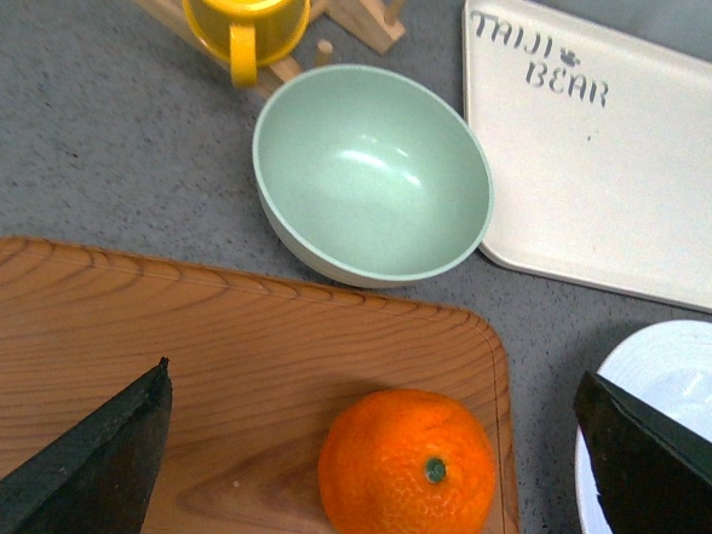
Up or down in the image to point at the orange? down
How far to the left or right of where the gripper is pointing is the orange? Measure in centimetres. right: 2.1
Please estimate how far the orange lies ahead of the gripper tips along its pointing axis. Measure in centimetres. 4.3
